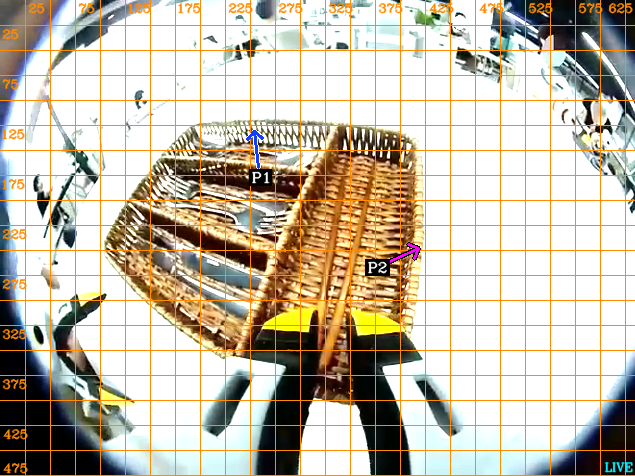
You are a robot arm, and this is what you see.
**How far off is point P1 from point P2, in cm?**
25.6 centimeters

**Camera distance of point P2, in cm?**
13.6 centimeters

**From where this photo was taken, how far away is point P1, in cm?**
26.5 centimeters

